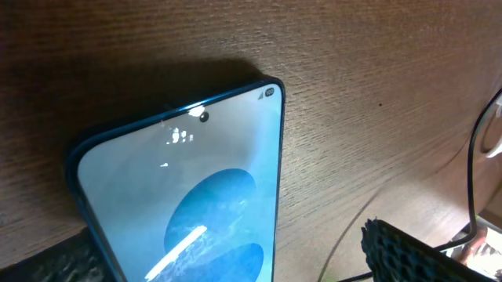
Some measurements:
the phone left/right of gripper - left
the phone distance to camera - 0.08 meters
